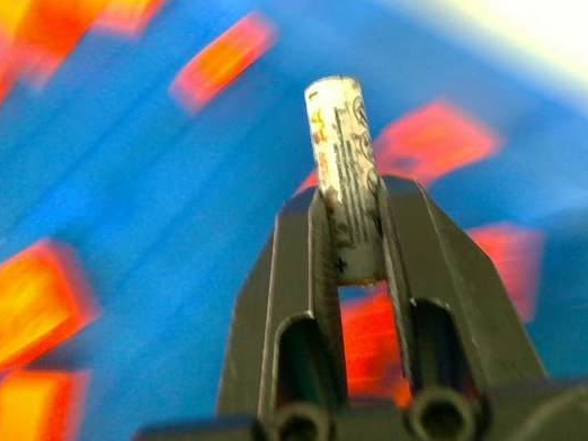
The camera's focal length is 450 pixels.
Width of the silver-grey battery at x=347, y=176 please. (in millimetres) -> 13 millimetres
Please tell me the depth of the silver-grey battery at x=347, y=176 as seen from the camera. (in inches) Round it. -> 4 inches
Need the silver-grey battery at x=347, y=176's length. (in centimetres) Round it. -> 5 centimetres
